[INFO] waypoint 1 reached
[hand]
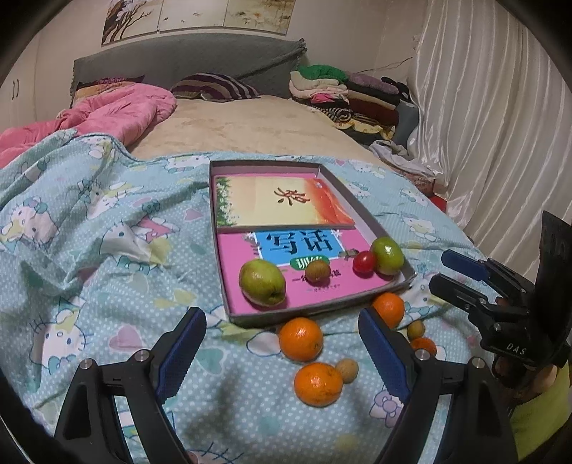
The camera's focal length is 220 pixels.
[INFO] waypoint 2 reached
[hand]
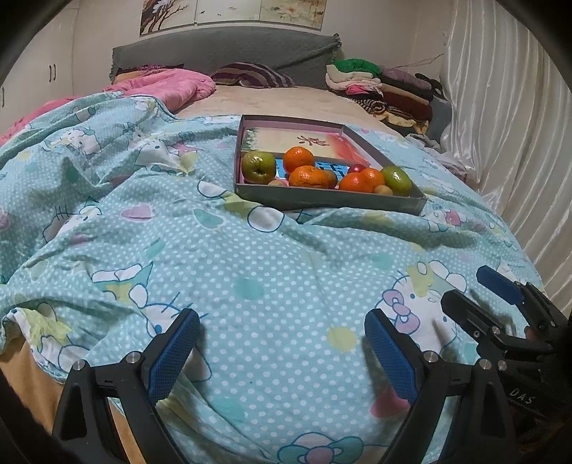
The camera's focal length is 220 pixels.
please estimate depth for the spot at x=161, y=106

39.9cm

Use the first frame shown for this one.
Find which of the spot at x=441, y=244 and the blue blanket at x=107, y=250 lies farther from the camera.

the spot at x=441, y=244

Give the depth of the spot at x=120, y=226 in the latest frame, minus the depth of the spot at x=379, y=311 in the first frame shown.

-4.3cm

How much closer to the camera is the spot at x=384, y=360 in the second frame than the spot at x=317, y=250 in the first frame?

19.4cm

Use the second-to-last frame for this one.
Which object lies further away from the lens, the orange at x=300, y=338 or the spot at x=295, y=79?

the spot at x=295, y=79

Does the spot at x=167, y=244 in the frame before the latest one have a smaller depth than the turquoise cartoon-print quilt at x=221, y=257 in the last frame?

no

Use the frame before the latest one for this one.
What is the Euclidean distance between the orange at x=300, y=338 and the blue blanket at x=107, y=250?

23.3cm

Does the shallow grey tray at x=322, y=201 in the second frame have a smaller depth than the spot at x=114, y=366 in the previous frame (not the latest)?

no

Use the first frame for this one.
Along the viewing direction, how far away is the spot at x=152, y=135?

53.6cm

